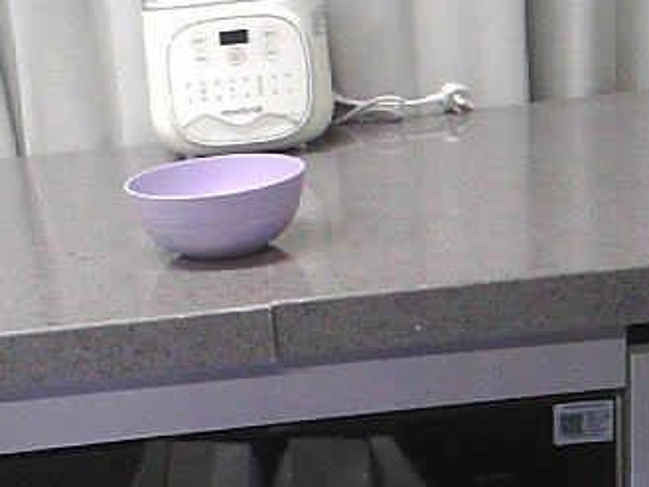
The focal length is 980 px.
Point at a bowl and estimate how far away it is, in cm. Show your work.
Position in the image: (217, 206)
Edges: (138, 218), (301, 196)
Apparent span = √((301 − 138)² + (218 − 196)²) = 164 px
Actual span ≈ 11.5 cm
Depth = focal length × actual span / apparent span = 980 × 11.5 / 164 = 68.7 cm
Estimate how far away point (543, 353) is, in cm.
63.2
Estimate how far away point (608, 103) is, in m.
1.145
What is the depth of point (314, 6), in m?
1.035
